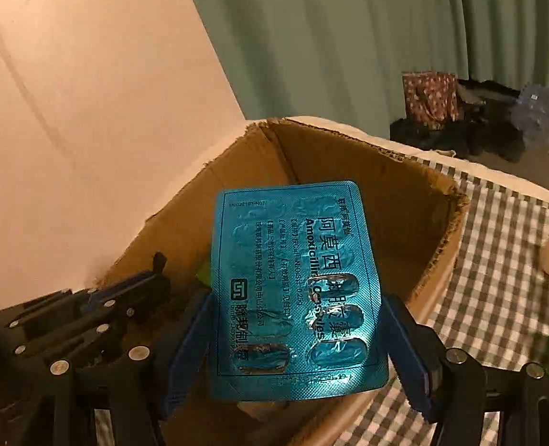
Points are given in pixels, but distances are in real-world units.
d(point (285, 111), point (285, 217)) ... 68 centimetres
point (285, 111) range from camera ... 74 centimetres
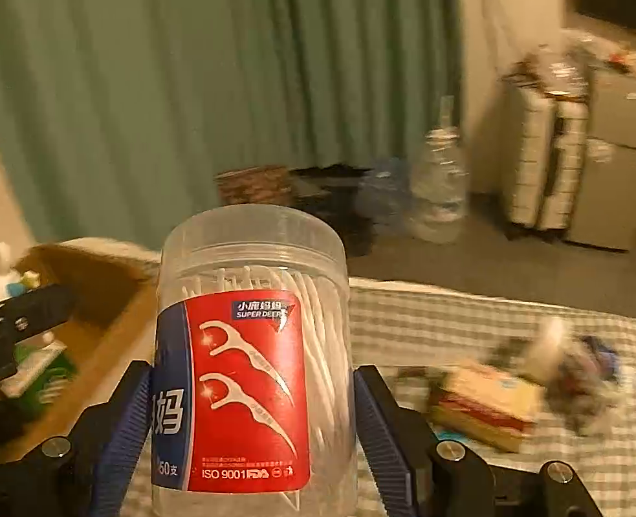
d(point (153, 184), point (74, 171)) ... 29 centimetres
point (153, 184) range from camera ... 107 centimetres
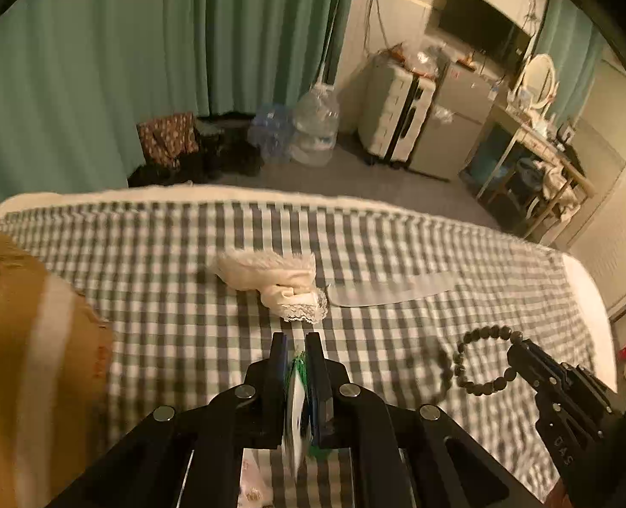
d(point (432, 207), point (404, 113)) ... 55 centimetres
point (336, 444) range from camera ... 7 centimetres
